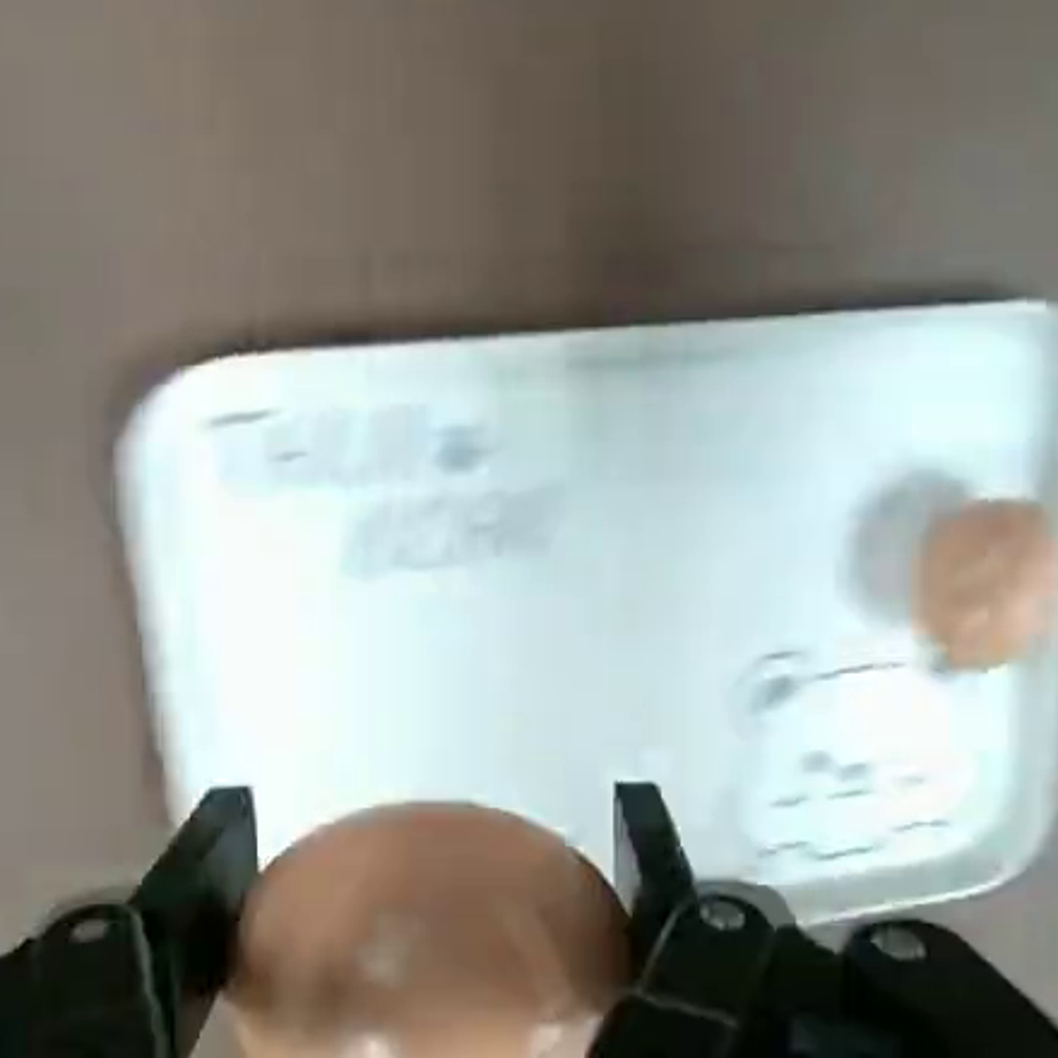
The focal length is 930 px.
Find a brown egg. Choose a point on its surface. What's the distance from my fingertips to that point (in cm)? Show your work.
Where the fingertips would meet: at (440, 811), depth ≈ 15.6 cm
Brown egg: at (987, 575), depth ≈ 30.0 cm
Ahead = object depth - fingertip depth = 30.0 - 15.6 = 14.4 cm
Right of the fingertips ≈ 16.9 cm
Down from the fingertips ≈ -2.5 cm
Straight-line distance = sqrt(ahead^2 + right^2 + down^2) = sqrt(14.4^2 + 16.9^2 + (-2.5)^2) = 22.3 cm
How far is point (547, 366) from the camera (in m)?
0.281
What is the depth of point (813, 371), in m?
0.296
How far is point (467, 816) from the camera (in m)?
0.142
